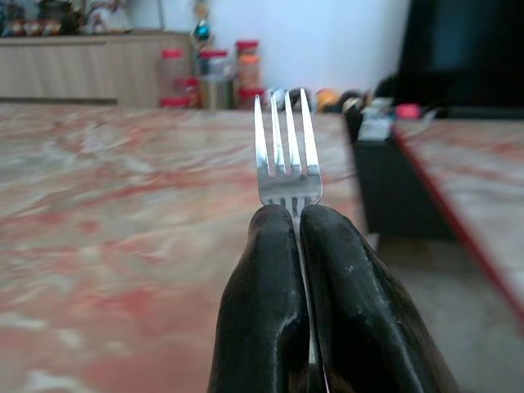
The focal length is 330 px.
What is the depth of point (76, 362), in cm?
19.2
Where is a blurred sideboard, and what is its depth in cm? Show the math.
Pixel: (89, 66)
Edges: (94, 35), (94, 101)
Apparent size = 101 - 35 = 66 px
Real size ≈ 18.5 cm
Distance = focal length * real size / apparent size = 330 * 18.5 / 66 = 92.5 cm
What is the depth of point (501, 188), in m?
0.38
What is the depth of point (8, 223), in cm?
33.7
